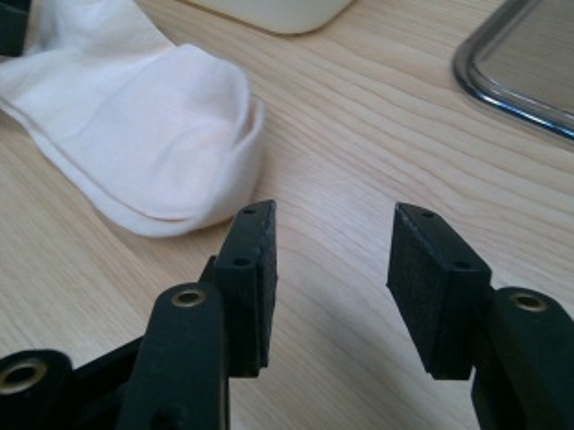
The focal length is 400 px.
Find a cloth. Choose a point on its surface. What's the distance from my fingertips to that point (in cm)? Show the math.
Where the fingertips would meet: at (333, 244), depth: about 11.2 cm
Cloth: at (137, 111), depth: about 18.3 cm
Forward = object depth - fingertip depth = 18.3 - 11.2 = 7.1 cm
Right of the fingertips: about -8.4 cm
Down from the fingertips: about -5.7 cm
Straight-line distance = sqrt(forward^2 + right^2 + down^2) = sqrt(7.1^2 + (-8.4)^2 + (-5.7)^2) = 12.4 cm
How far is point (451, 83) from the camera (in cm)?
18.4
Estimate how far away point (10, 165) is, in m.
0.189
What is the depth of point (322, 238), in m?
0.147
